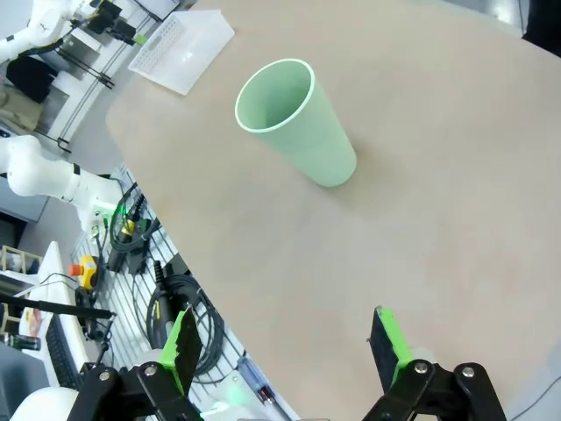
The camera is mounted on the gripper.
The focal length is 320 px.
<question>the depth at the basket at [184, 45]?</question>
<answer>747mm</answer>
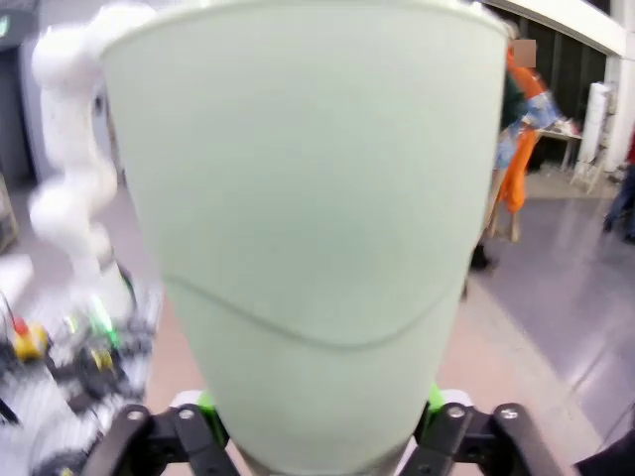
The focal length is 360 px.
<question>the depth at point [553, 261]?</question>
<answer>2433mm</answer>
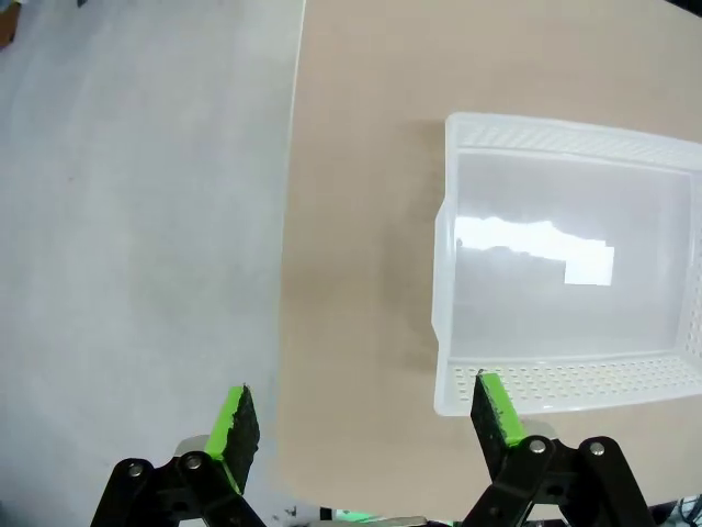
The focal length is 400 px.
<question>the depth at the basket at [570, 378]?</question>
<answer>319mm</answer>
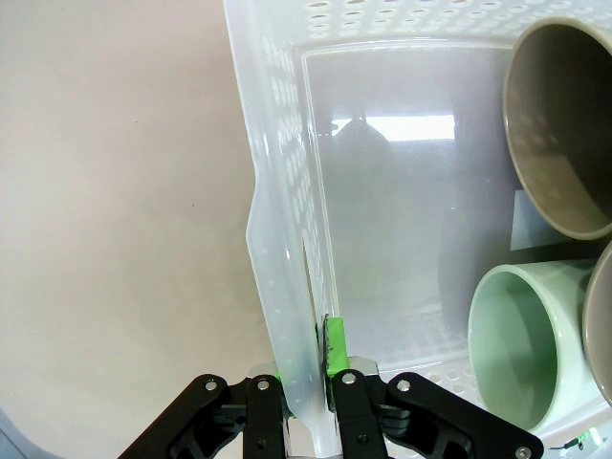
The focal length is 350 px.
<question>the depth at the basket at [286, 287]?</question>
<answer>104mm</answer>
